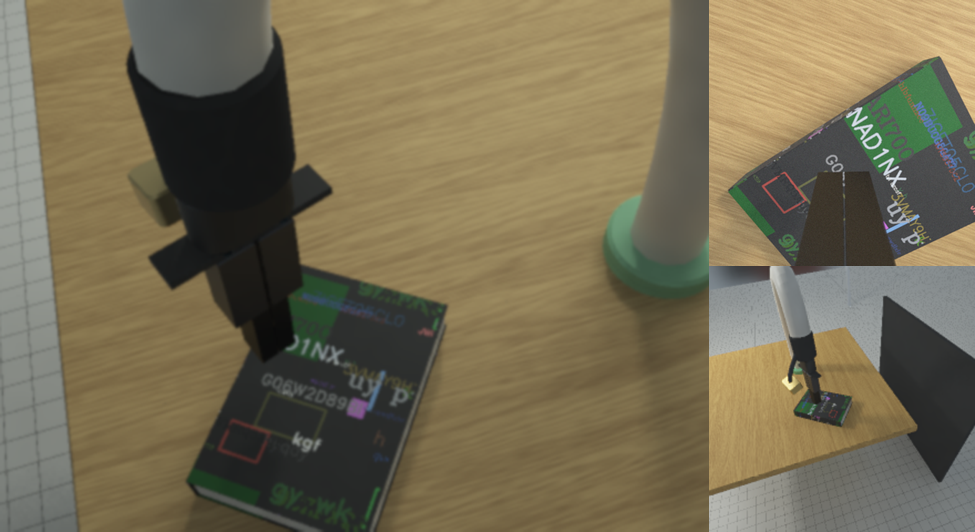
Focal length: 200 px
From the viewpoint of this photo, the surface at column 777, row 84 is 0.167 m away.
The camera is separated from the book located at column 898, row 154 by 0.146 m.
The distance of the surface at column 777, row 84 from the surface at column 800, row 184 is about 0.082 m.
